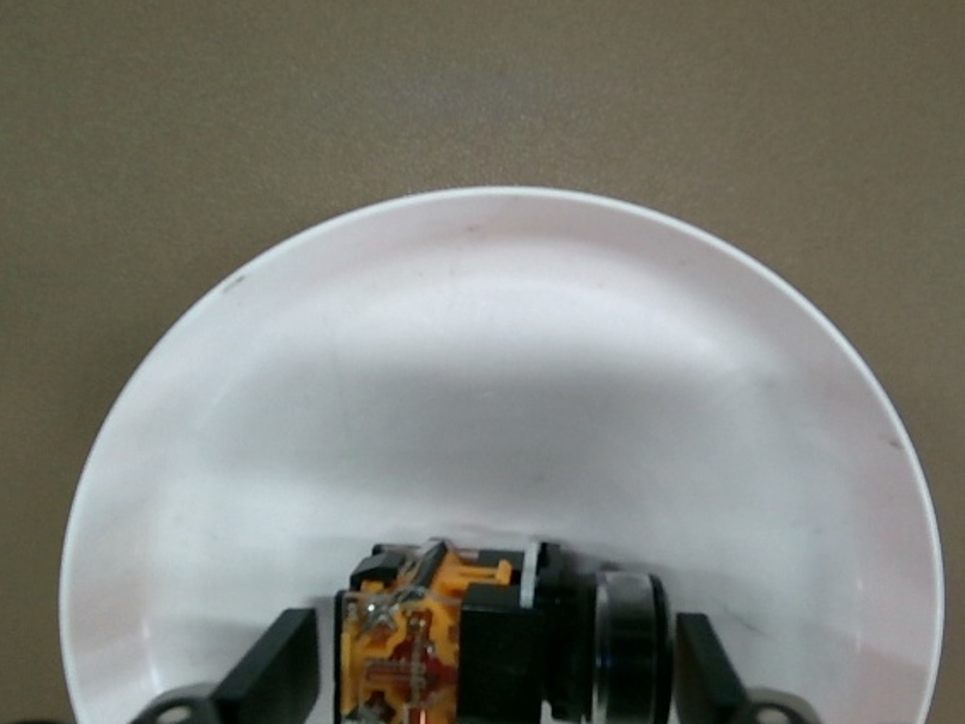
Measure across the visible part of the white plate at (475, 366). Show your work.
Real span ≈ 16.7 cm
Opposite edges: (90, 462), (918, 466)
Apparent span = sqrt((918 - 90)^2 + (466 - 462)^2) = 828 px
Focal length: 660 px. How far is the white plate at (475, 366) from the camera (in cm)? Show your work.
Distance = focal length * real span / apparent span = 660 * 16.7 / 828 = 13.3 cm
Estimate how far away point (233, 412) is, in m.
0.145
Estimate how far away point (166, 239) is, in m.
0.145
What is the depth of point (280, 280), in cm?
13.0
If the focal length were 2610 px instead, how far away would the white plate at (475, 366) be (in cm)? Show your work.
Distance = focal length * real span / apparent span = 2610 * 16.7 / 828 = 52.6 cm
